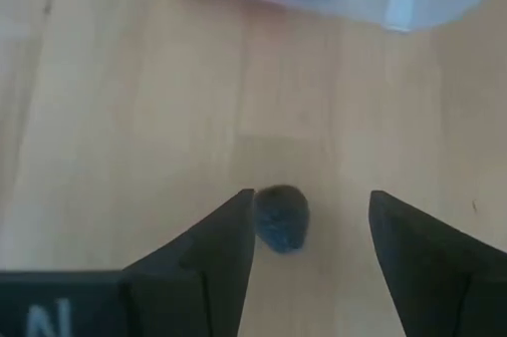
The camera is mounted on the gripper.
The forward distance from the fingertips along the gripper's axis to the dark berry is 21 millimeters.
